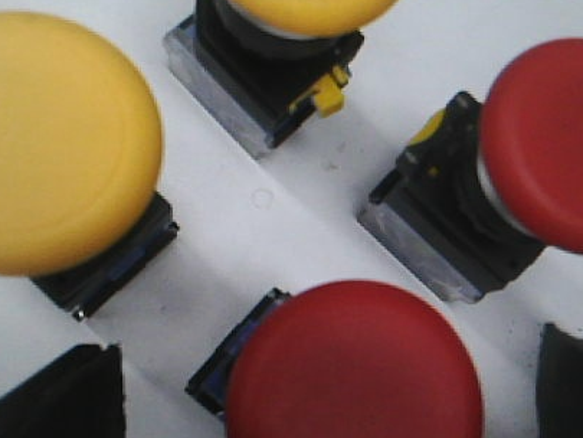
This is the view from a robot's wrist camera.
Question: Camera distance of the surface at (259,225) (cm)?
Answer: 18.0 cm.

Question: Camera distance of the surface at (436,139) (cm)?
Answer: 15.0 cm.

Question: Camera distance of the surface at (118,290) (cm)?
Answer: 16.2 cm.

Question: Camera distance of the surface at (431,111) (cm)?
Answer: 19.6 cm.

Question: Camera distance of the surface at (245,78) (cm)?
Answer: 14.9 cm.

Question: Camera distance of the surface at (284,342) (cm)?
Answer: 10.1 cm.

